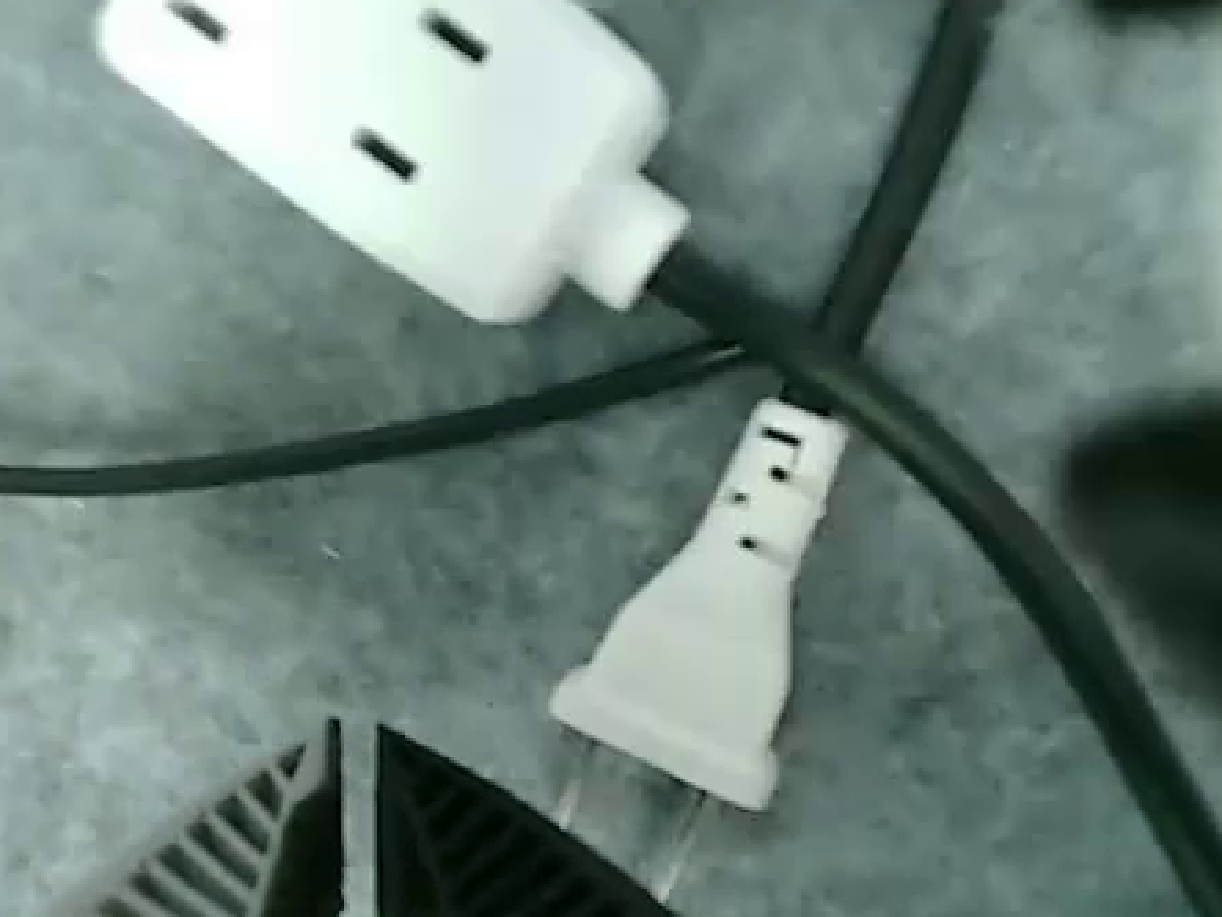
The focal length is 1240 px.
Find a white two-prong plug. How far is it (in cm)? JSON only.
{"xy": [686, 689], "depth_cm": 13.2}
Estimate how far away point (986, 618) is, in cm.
13.0
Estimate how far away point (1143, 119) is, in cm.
12.1
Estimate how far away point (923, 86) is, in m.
0.124
